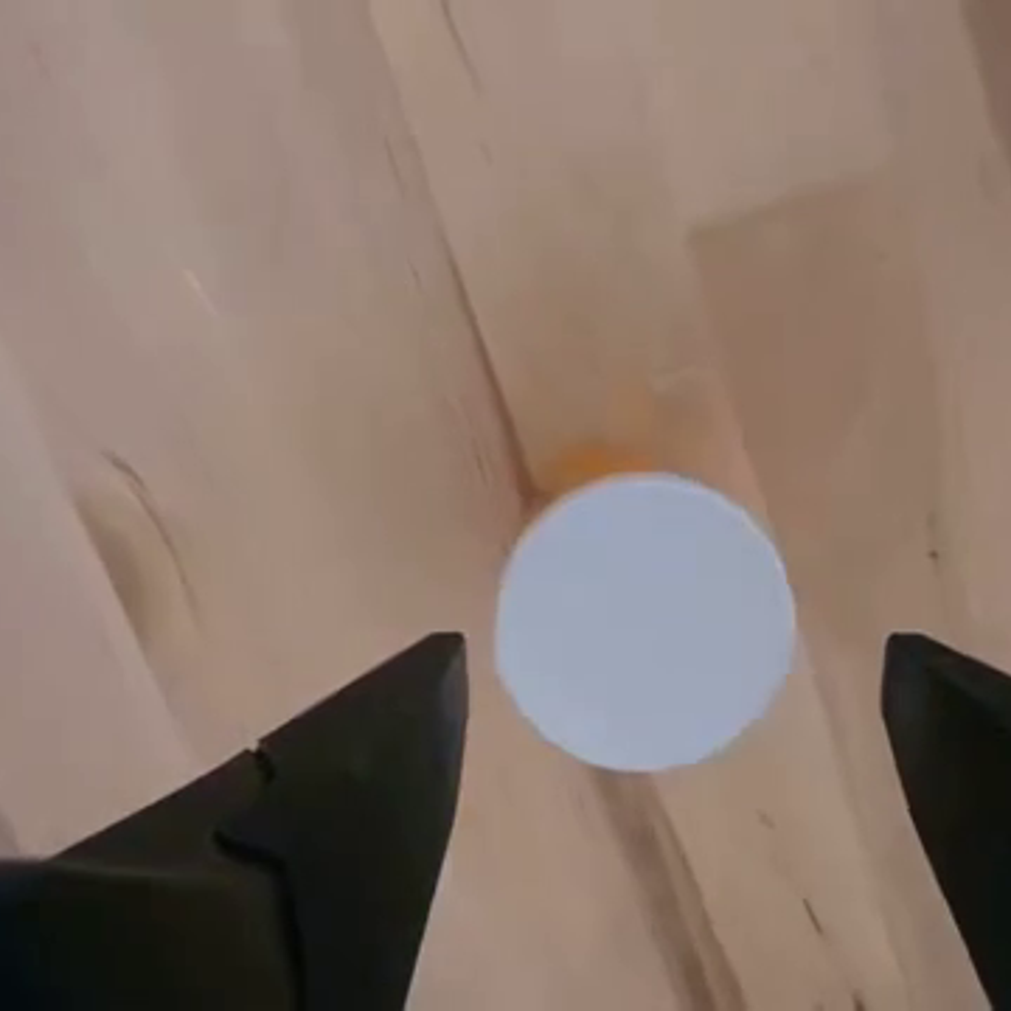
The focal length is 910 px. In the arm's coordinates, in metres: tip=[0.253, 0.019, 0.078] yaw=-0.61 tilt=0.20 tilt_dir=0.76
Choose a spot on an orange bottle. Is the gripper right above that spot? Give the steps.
Orange bottle: at (644, 619)
Where the gripper would land: (664, 605)
Offset right in the picture ≈ -0.002 m
Offset up in the picture ≈ -0.002 m
Picture right, in the arm's axes = (cos(yaw), sin(yaw)) = (cos(-0.61), sin(-0.61)) = (0.820, -0.573)
Picture up, in the arm's axes = (-sin(yaw), cos(yaw)) = (0.573, 0.820)
Move = offset right × picture right + offset up × picture up = -0.002 × (0.820, -0.573) + (-0.002) × (0.573, 0.820) = (-0.003, 0.000) m
Target = tip + move = (0.253, 0.019) + (-0.003, 0.000) = (0.250, 0.019) m
Length of the move = √((-0.003)² + 0.000²) = 0.003 m
Lined up (within 0.02 m)? 0.003 < 0.02, so yes
